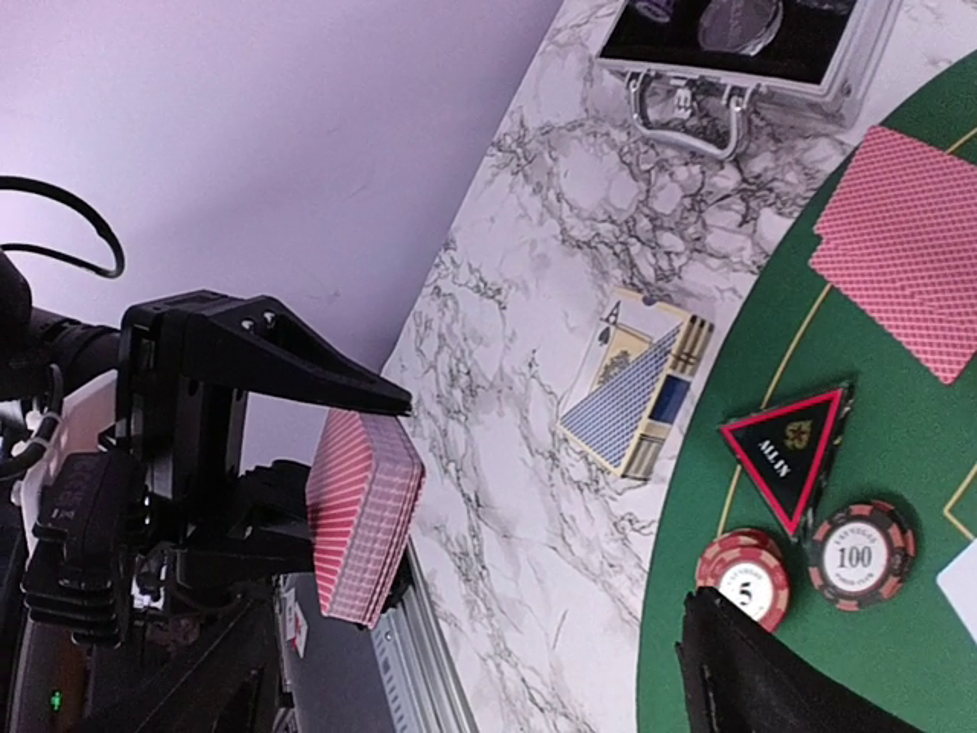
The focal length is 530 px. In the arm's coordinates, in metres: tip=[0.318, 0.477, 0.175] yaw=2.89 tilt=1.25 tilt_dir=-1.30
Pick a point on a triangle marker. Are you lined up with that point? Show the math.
Triangle marker: at (785, 443)
Going straight down, the gripper lands at: (809, 592)
Gap right in the image: about 0.006 m (as if seen from straight overhead; perspective puts the point's pixel left of the landing spot)
Gap up in the image: about 0.061 m
Image right, in the arm's axes = (cos(yaw), sin(yaw)) = (cos(2.89), sin(2.89)) = (-0.969, 0.249)
Image up, in the arm's axes = (-sin(yaw), cos(yaw)) = (-0.249, -0.969)
Move = gap right * image right + gap up * image up = 0.006 * (-0.969, 0.249) + 0.061 * (-0.249, -0.969) = (-0.021, -0.058) m
New position = tip + move = (0.318, 0.477) + (-0.021, -0.058) = (0.297, 0.419) m
Length of the move = sqrt((-0.021)^2 + (-0.058)^2) = 0.062 m
Lined up (within 0.02 m)? 0.062 >= 0.02, so no
